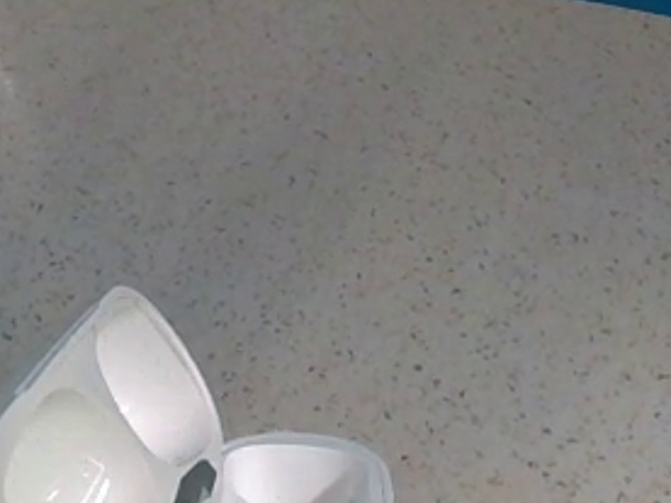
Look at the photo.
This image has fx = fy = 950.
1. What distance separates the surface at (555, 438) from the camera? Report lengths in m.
0.368
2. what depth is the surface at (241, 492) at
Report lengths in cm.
9.6
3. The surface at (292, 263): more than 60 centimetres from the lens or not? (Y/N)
N
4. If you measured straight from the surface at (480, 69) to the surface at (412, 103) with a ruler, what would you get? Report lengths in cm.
5.5
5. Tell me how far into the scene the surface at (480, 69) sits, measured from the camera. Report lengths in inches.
22.2
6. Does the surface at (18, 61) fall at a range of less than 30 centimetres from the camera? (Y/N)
N
